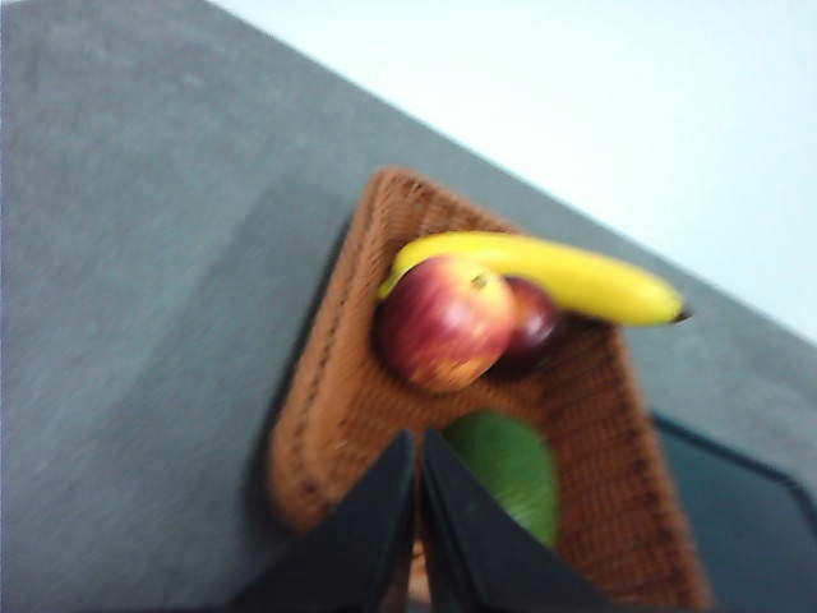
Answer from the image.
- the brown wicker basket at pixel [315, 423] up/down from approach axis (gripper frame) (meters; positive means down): 0.041
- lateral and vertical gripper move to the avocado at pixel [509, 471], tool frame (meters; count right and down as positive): (0.038, 0.080)
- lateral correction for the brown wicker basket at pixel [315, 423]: left
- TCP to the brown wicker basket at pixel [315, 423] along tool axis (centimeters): 7.5
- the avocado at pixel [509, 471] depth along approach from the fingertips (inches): 3.9
